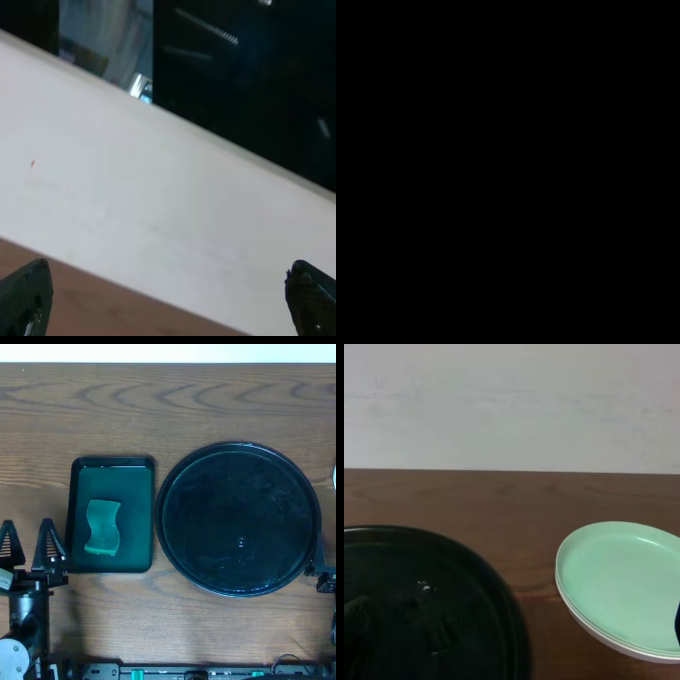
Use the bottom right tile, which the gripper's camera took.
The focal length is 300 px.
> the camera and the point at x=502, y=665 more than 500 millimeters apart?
no
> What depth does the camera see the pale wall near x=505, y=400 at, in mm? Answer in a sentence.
The distance from the camera to the pale wall near x=505, y=400 is 539 millimeters.
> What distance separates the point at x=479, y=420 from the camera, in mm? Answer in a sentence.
The camera sees the point at x=479, y=420 at a depth of 556 millimeters.
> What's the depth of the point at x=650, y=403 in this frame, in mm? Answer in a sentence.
Measured from the camera, the point at x=650, y=403 is 552 millimeters away.
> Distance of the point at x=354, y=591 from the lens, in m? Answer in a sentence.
The depth of the point at x=354, y=591 is 0.321 meters.
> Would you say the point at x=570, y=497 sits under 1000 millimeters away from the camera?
yes
